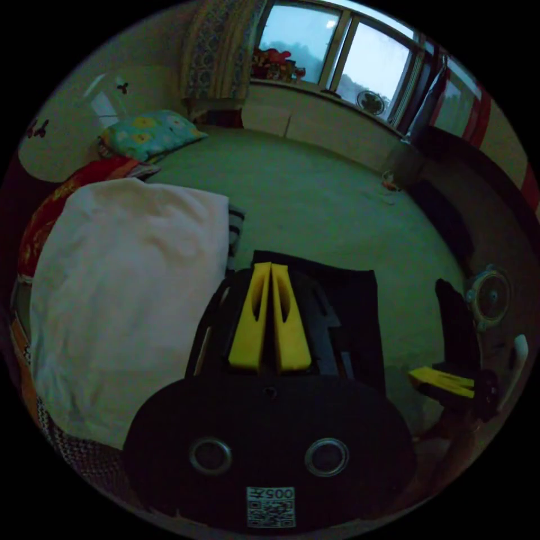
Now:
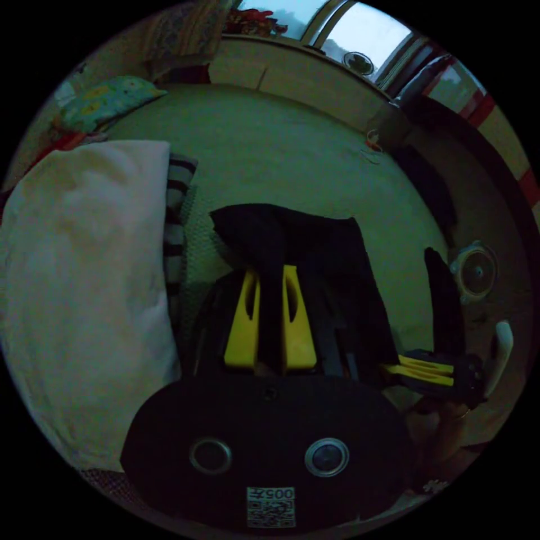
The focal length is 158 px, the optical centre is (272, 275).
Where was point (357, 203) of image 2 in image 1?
[372, 244]
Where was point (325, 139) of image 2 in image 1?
[346, 185]
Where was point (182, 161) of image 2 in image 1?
[235, 211]
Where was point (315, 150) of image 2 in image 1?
[336, 197]
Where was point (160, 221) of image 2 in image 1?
[226, 254]
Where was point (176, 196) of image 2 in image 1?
[234, 237]
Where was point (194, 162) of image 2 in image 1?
[243, 212]
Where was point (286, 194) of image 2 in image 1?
[311, 239]
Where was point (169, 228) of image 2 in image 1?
[229, 258]
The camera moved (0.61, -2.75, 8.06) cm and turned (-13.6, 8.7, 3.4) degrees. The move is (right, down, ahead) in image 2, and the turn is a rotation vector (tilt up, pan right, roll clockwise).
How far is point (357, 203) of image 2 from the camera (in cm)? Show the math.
Same point in image 1: (372, 244)
Lens distortion: too large to triangulate
Depth ≈ 42.8 cm
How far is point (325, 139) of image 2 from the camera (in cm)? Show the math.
Same point in image 1: (346, 185)
Lens distortion: too large to triangulate
Depth ≈ 58.4 cm
